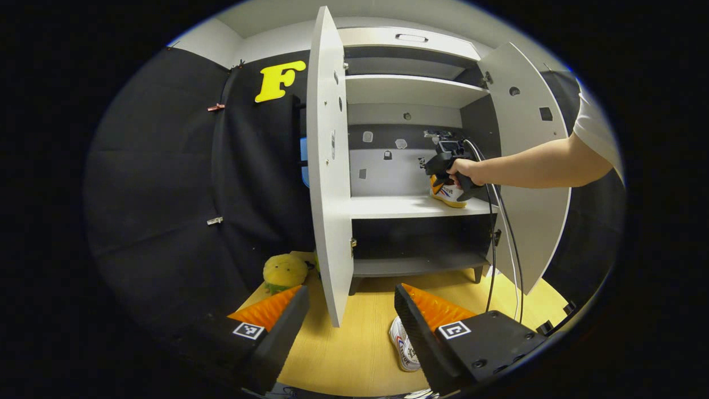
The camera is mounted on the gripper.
Prompt: Estimate the camera's range to point (x=365, y=312). [inches]
Response: 16.6

Prompt: Depth difference? point (x=382, y=223) vs. the white shoe cabinet at pixel (x=409, y=90). [inches]
Response: 8.4

Prompt: I'd like the distance from the camera to point (x=274, y=99). [inches]
Response: 28.7

